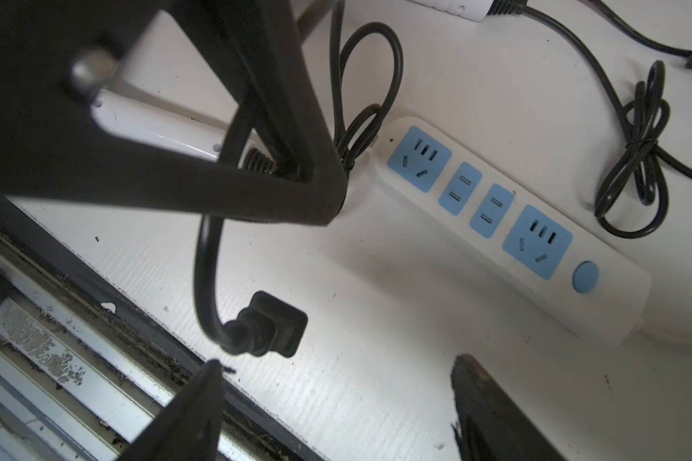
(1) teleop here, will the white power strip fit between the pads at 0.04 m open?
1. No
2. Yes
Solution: 1
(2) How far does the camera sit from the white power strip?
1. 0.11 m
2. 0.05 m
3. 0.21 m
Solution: 3
